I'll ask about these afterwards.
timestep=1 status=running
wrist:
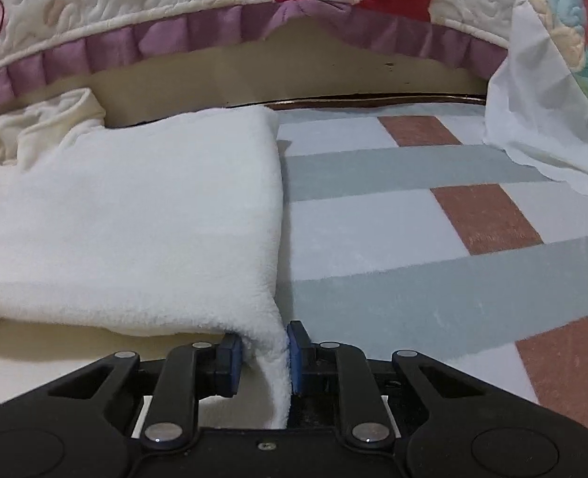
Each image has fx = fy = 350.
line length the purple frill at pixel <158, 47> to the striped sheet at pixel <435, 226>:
32 cm
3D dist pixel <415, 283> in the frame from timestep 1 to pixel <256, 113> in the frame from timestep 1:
19 cm
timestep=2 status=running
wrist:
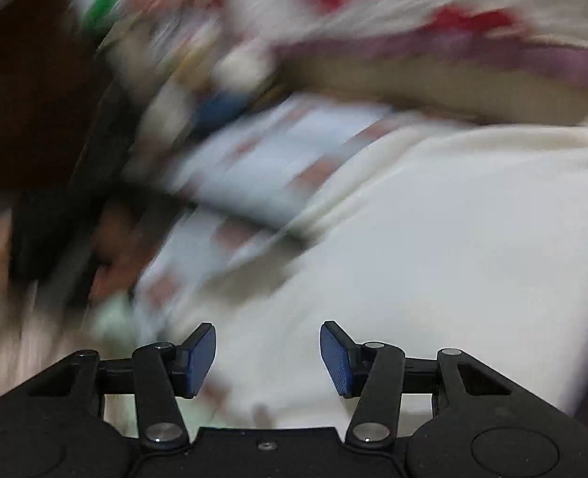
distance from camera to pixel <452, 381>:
7 cm
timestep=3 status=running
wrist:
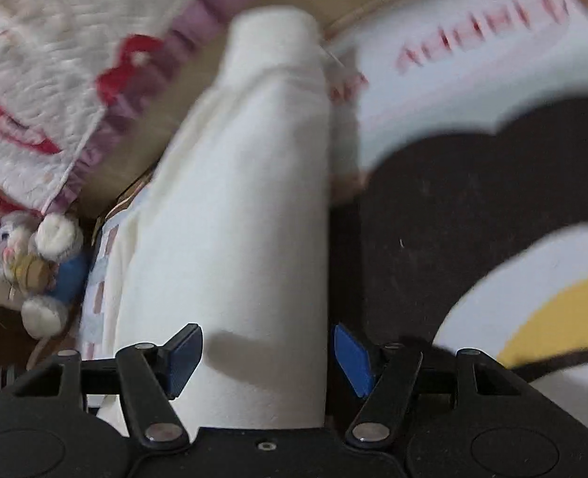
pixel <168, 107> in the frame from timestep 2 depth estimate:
70 cm
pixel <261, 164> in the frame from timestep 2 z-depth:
57 cm
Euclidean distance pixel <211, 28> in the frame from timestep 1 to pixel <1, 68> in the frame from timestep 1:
27 cm
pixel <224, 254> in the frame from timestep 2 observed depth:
41 cm
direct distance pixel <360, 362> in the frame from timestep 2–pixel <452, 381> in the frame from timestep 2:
3 cm
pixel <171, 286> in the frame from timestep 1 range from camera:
14 cm
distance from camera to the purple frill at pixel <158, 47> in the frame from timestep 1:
31 cm
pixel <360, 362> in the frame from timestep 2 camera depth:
10 cm
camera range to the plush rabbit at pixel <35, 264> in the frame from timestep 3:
69 cm
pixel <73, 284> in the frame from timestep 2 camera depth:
21 cm
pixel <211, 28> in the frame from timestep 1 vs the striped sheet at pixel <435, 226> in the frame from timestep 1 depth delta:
8 cm
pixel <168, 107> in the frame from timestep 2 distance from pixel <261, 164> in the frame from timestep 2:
30 cm
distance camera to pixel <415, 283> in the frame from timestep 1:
19 cm
